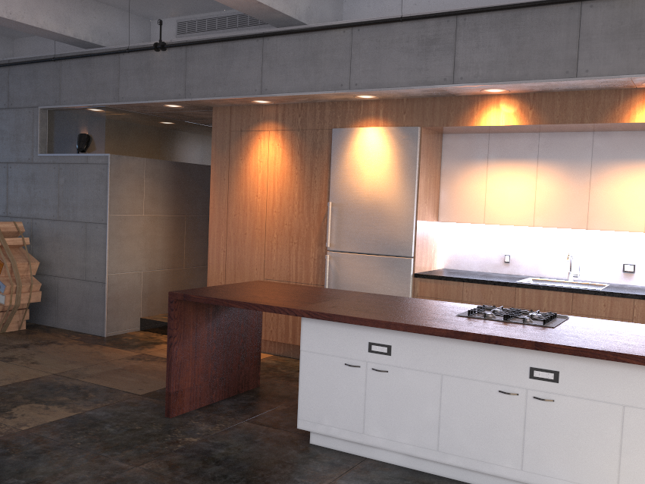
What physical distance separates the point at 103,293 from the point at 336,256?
117 inches

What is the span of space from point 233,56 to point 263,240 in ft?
6.39

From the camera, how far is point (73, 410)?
5183 mm

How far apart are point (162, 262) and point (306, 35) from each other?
3.71 meters

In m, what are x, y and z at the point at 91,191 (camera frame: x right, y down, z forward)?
(-2.73, -0.60, 8.00)

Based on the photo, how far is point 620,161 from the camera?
598 cm

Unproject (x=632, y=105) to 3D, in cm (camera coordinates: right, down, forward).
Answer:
(252, -111, 543)

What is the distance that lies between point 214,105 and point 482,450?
502 centimetres

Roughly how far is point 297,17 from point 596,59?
2.92m

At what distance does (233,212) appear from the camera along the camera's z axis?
24.7 ft

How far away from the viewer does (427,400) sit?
4.14 metres

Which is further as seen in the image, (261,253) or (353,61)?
(261,253)

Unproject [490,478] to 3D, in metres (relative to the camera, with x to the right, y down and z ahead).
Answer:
(1.02, 1.42, 4.01)

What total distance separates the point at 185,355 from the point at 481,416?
2.35 meters

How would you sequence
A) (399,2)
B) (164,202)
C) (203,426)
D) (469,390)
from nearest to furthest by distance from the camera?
(469,390)
(203,426)
(399,2)
(164,202)

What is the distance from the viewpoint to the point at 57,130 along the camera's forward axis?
8.44 m

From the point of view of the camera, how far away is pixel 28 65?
853 cm

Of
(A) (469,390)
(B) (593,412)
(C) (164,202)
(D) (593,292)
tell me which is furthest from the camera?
(C) (164,202)

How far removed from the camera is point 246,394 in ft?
19.0

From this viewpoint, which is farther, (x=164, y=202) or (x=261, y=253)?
(x=164, y=202)

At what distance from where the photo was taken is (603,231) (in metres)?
6.29

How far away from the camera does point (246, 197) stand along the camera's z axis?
745 centimetres
